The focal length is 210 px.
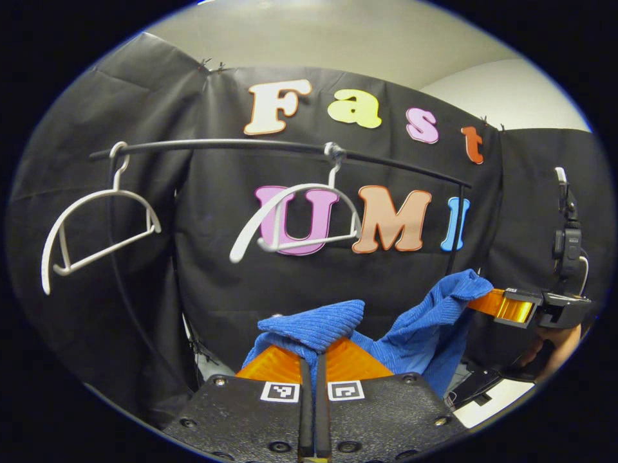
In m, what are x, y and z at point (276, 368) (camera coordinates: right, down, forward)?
(-0.017, 0.081, 0.083)

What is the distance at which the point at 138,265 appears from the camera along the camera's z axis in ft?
1.646

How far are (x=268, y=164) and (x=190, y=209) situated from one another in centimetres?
35.2

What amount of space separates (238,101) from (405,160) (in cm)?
75.6

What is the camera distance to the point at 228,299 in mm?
760

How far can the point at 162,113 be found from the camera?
463 millimetres

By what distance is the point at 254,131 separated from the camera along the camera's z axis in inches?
27.12

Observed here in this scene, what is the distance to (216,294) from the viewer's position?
750 mm

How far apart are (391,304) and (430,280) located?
8.57 inches

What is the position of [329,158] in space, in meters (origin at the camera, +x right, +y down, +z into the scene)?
(0.034, -0.138, 0.321)

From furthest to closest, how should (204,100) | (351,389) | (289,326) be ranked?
1. (204,100)
2. (289,326)
3. (351,389)

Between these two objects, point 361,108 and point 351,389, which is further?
point 361,108

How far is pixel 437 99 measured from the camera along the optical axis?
28.00 inches

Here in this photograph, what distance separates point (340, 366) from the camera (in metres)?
0.085

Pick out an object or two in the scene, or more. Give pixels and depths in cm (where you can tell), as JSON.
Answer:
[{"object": "dark clothes rail", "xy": [285, 146], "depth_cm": 29.8}, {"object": "blue knitted garment", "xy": [414, 325]}]

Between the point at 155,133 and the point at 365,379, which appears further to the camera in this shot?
the point at 155,133

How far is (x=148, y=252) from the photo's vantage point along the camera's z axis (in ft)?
1.813

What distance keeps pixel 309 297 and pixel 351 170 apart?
591mm
